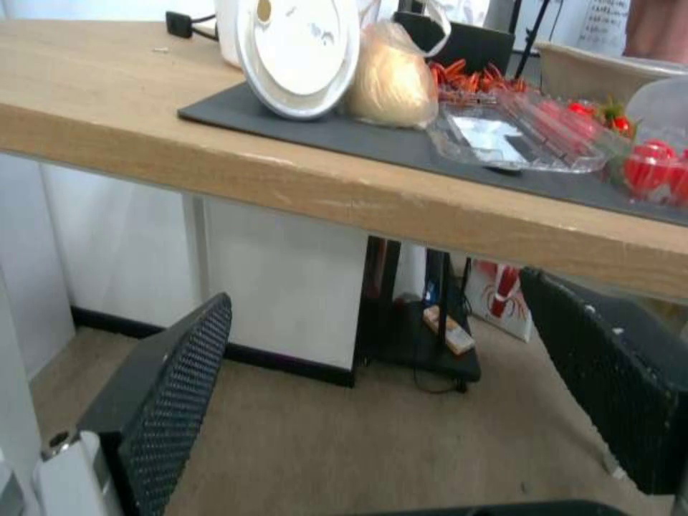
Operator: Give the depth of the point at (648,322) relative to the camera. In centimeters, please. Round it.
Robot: 8 cm
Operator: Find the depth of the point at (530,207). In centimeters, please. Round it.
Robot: 20 cm
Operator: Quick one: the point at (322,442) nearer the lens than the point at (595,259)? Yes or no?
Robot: No
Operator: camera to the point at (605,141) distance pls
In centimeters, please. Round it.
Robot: 22 cm
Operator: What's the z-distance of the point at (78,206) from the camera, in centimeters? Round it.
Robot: 94 cm
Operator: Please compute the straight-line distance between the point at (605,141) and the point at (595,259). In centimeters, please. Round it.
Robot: 8 cm
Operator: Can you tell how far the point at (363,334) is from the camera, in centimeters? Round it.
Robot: 117 cm
